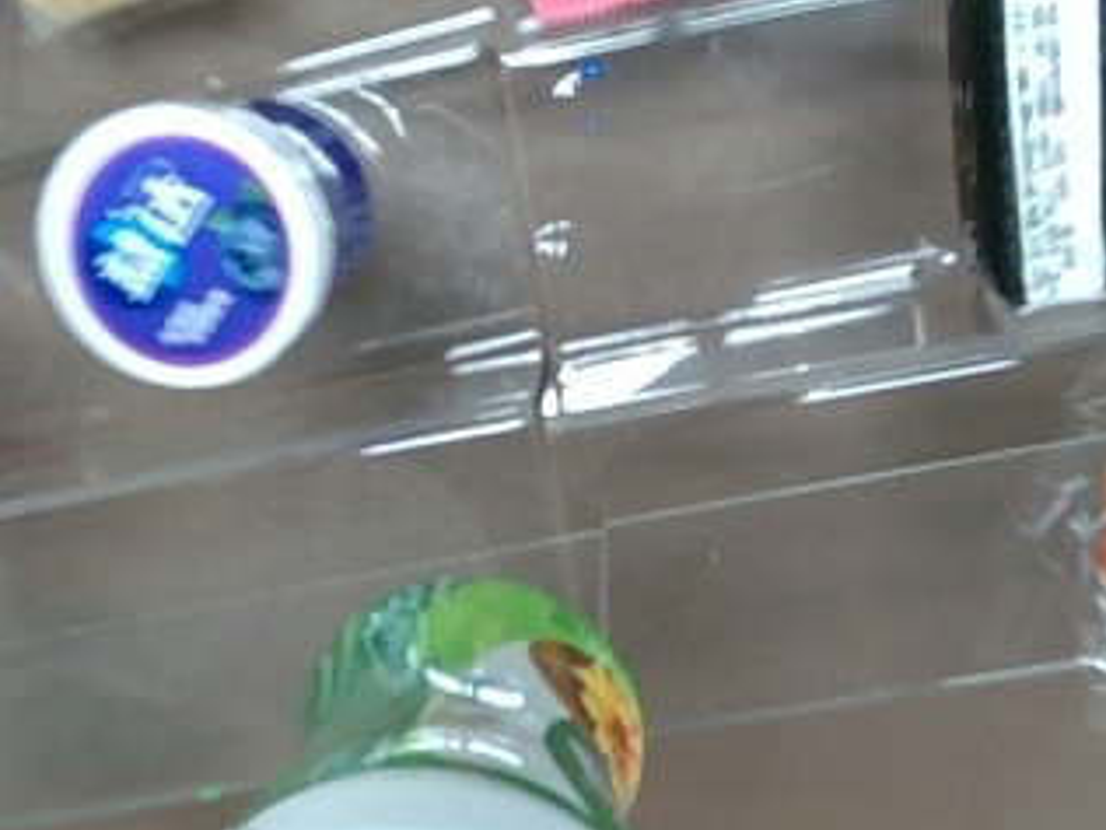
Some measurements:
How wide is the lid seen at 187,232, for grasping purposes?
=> About 58 millimeters.
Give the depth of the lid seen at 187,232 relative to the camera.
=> About 260 millimeters.
